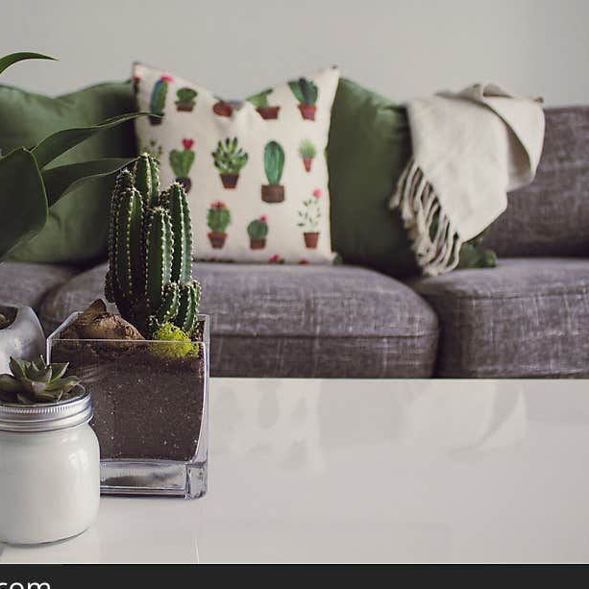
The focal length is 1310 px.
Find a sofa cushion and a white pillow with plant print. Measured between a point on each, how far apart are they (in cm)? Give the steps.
Sofa cushion: at (294, 320), depth ≈ 214.3 cm
White pillow with plant print: at (245, 164), depth ≈ 248.0 cm
Gap in the image plane ≈ 30.0 cm
Depth gap = 248.0 - 214.3 = 33.7 cm
Total distance = √(gap in the image plane² + depth gap²) = √(30.0² + 33.7²) = 45.1 cm
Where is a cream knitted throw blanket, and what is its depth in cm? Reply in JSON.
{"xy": [464, 166], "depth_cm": 248.3}
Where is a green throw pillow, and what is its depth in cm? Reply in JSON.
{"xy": [373, 184], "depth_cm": 254.0}
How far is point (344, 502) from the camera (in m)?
1.39
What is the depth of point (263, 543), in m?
1.32
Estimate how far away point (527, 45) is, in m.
3.01
